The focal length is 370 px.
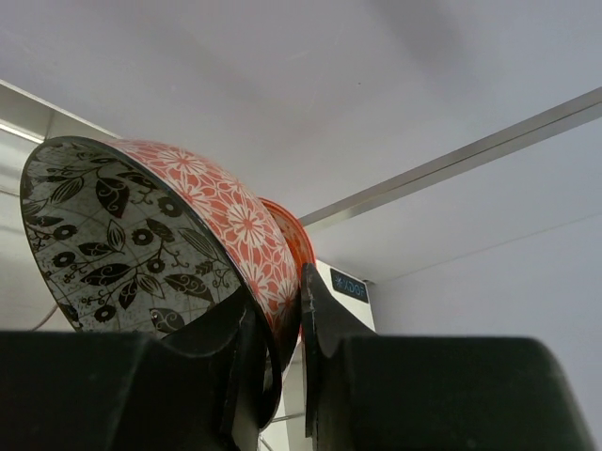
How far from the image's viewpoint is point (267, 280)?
0.339 feet

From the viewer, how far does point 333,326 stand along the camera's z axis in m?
0.084

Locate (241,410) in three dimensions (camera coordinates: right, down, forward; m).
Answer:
(-0.013, 0.037, 0.076)

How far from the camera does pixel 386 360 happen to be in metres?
0.033

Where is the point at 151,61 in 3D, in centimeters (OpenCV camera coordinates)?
(-10.0, -11.3, 24.4)

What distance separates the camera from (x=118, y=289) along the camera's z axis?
6.68 inches

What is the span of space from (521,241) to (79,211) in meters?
0.573

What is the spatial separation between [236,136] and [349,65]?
110 millimetres

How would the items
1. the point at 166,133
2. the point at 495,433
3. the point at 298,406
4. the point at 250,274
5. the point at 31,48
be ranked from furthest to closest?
the point at 166,133 → the point at 298,406 → the point at 31,48 → the point at 250,274 → the point at 495,433

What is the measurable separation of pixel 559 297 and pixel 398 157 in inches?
13.05

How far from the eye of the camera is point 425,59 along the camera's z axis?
26.3cm

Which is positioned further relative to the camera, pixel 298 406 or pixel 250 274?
pixel 298 406

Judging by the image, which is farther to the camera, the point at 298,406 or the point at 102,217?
the point at 298,406

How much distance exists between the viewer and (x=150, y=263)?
17.2 centimetres

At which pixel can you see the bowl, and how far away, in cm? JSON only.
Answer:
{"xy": [188, 235], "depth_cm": 16.6}

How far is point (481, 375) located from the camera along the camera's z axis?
0.032 metres

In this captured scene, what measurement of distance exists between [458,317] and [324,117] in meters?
0.405

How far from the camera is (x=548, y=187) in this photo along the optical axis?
1.393 ft
